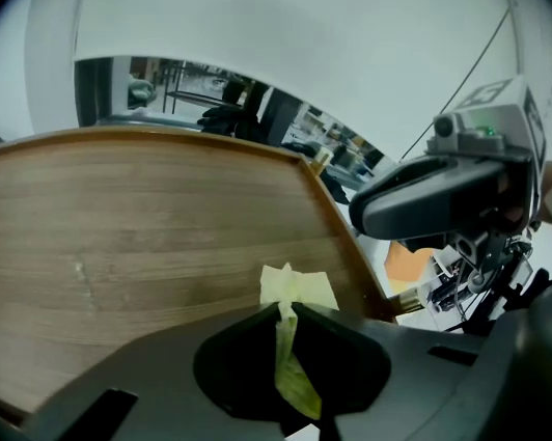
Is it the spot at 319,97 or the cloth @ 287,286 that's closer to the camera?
cloth @ 287,286
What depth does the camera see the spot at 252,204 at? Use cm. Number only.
16.6
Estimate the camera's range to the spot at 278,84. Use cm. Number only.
47.2
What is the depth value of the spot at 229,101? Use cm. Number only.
125.9
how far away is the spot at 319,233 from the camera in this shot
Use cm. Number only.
17.9
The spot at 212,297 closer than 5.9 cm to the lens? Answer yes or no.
no
